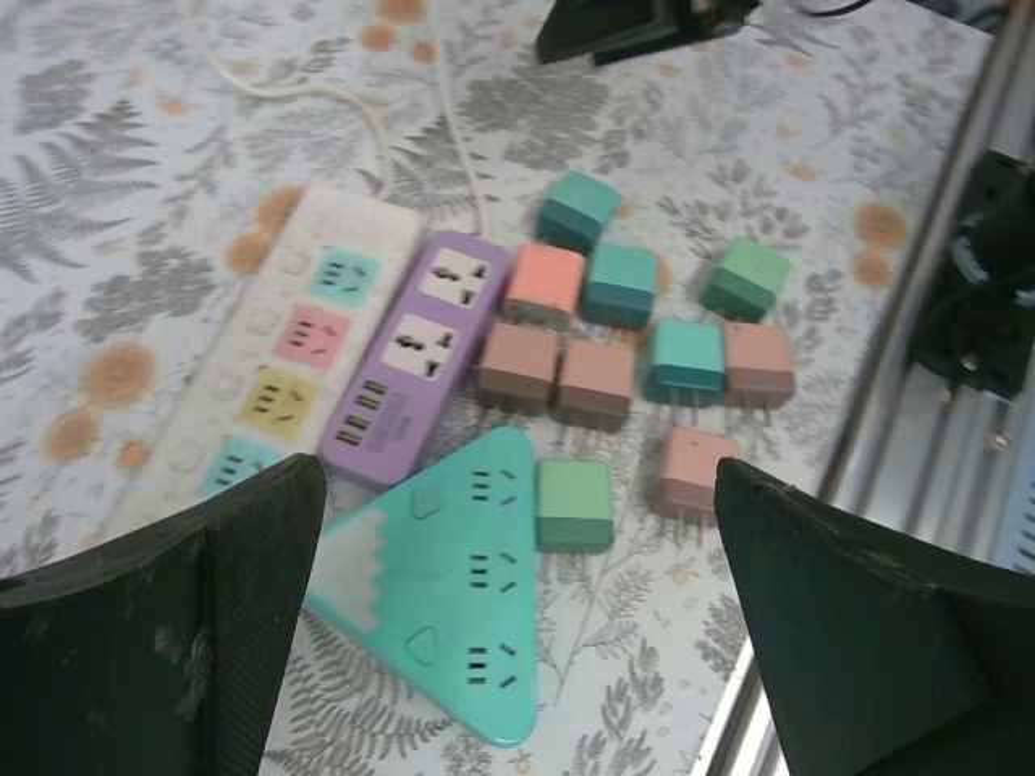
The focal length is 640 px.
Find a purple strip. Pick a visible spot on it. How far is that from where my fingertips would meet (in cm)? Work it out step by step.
Where the fingertips would meet: at (516, 469), depth ≈ 14.9 cm
Purple strip: at (405, 380), depth ≈ 34.5 cm
Ahead = object depth - fingertip depth = 34.5 - 14.9 = 19.6 cm
Right of the fingertips ≈ -5.9 cm
Down from the fingertips ≈ -2.3 cm
Straight-line distance = sqrt(ahead^2 + right^2 + down^2) = sqrt(19.6^2 + (-5.9)^2 + (-2.3)^2) = 20.6 cm
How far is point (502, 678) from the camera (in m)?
0.288
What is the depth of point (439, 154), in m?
0.448
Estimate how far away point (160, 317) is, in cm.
38.6
